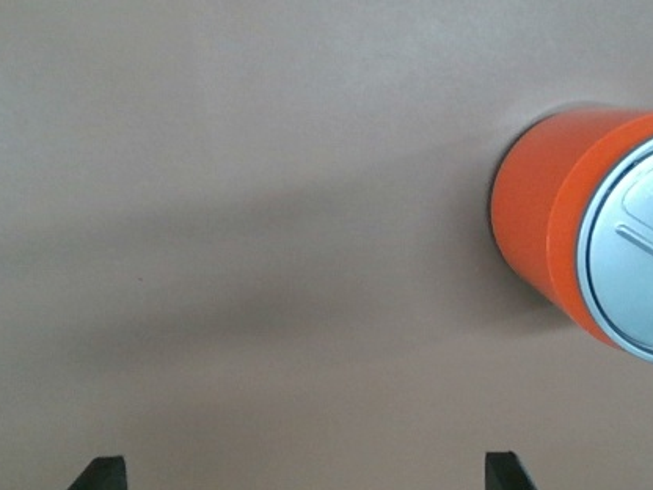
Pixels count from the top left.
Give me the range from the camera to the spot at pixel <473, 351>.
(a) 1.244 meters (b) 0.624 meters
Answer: b
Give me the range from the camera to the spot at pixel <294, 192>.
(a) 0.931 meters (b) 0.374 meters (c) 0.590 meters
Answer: c
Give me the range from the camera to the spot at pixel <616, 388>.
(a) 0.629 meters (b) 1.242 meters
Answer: a
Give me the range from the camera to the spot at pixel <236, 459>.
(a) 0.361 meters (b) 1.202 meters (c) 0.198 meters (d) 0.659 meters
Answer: d
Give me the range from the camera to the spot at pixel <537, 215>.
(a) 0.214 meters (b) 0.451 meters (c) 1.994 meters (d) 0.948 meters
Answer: b
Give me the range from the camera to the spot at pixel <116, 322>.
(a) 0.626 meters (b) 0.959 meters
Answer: a
